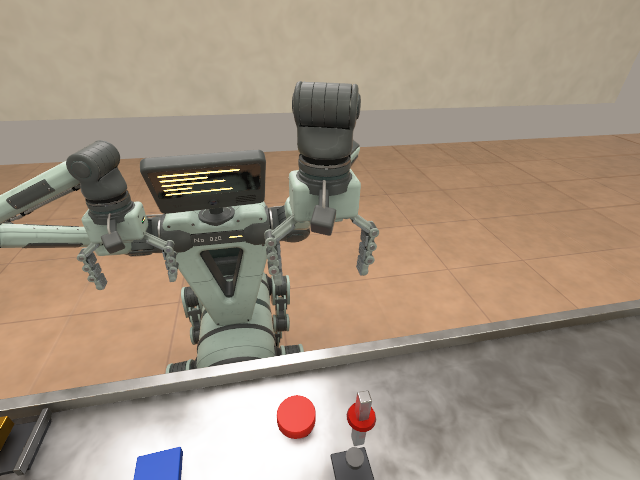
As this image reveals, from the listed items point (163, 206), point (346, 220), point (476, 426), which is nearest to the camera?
point (476, 426)

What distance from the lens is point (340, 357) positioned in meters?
0.694

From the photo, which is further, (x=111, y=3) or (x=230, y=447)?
(x=111, y=3)

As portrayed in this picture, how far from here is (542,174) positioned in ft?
12.704

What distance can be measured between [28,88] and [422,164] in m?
5.798

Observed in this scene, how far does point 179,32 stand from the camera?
504.0 centimetres

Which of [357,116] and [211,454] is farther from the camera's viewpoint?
[211,454]

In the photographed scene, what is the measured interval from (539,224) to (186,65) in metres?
5.290

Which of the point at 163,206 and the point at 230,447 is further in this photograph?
the point at 163,206

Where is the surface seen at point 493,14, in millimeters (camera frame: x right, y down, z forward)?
(2948, -3832, 5776)

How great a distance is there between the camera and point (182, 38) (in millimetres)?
5088

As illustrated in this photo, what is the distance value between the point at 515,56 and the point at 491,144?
2810 mm

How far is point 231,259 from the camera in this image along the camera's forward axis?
4.257 ft

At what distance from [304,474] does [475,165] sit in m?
4.190

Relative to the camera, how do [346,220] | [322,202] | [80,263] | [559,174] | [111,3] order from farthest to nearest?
[111,3] > [559,174] > [346,220] > [80,263] > [322,202]

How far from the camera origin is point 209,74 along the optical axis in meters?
5.418

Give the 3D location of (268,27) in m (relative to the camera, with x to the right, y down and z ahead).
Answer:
(-0.792, -3.270, 5.230)

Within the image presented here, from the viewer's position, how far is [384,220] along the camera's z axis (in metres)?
2.943

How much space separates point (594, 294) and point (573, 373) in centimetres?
196.5

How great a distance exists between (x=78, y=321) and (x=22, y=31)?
5108 mm

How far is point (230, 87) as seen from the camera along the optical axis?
5.581 metres

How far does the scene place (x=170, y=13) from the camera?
16.066ft

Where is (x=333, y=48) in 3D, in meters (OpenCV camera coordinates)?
(0.221, -3.139, 5.570)
